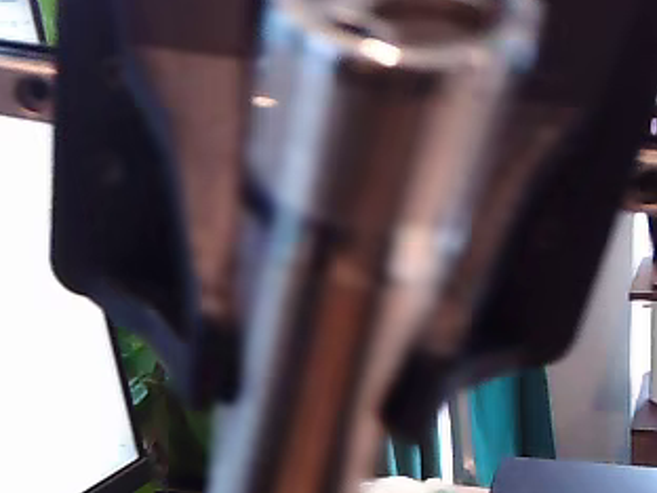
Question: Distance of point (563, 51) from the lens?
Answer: About 14.2 cm.

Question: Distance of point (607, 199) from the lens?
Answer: About 15.4 cm.

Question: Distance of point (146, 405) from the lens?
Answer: About 70.5 cm.

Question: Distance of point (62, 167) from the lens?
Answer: About 15.5 cm.

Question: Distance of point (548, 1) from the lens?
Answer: About 14.4 cm.

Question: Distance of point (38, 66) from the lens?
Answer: About 16.8 cm.

